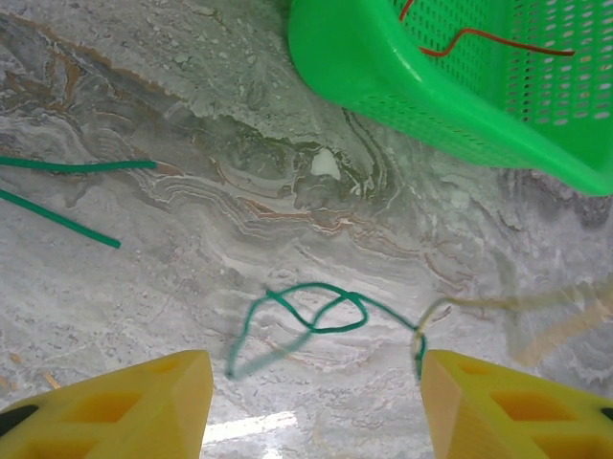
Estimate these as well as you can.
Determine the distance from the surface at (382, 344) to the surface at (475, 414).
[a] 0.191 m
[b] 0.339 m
[a]
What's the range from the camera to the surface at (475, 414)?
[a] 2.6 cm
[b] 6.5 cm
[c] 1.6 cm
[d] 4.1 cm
[b]
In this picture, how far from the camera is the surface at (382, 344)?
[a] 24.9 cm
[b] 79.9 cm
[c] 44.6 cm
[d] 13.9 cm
[a]
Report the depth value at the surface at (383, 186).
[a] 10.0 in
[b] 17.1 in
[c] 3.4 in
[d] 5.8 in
[a]
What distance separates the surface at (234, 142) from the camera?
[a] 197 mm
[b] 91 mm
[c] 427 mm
[a]
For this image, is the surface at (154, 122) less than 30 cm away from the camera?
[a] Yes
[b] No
[a]
